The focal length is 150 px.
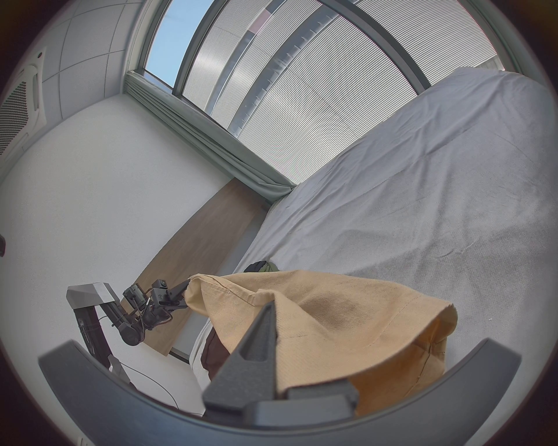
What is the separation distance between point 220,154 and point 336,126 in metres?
1.006

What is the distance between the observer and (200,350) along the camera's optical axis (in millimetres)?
561

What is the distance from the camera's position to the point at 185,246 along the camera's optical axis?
0.921 m

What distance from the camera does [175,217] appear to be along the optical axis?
3.247 ft

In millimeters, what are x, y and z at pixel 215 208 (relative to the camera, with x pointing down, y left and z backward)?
(-118, 515, -1179)

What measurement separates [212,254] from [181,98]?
65.61 inches

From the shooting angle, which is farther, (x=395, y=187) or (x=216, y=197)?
(x=216, y=197)

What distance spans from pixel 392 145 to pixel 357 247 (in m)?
0.480

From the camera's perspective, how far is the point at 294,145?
3.814 ft

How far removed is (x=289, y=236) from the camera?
68.6 centimetres

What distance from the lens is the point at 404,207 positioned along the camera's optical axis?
0.918 ft

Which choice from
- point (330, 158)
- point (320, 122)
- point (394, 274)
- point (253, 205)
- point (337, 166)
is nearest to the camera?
point (394, 274)

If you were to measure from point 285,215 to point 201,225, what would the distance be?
0.636m

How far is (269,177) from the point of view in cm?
132.5

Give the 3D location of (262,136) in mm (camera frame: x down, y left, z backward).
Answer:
(-750, 135, -1194)

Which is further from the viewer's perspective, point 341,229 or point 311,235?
point 311,235

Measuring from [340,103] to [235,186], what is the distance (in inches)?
44.73

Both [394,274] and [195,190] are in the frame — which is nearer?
[394,274]

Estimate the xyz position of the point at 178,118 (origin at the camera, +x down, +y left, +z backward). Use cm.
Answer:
(-100.9, 96.0, -109.5)

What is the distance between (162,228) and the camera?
35.26 inches

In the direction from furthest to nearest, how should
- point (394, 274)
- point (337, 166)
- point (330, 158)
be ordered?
point (330, 158) > point (337, 166) > point (394, 274)

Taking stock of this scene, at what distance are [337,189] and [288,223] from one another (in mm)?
314

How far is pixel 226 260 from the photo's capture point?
105.3cm
